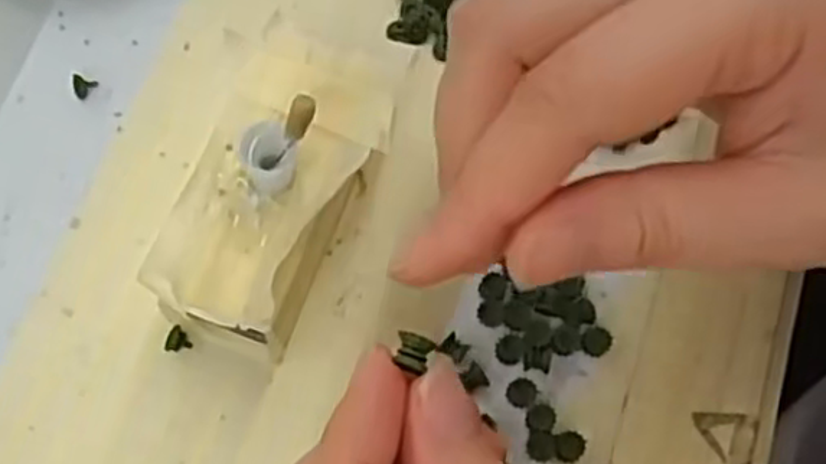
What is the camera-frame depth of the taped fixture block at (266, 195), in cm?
25.4
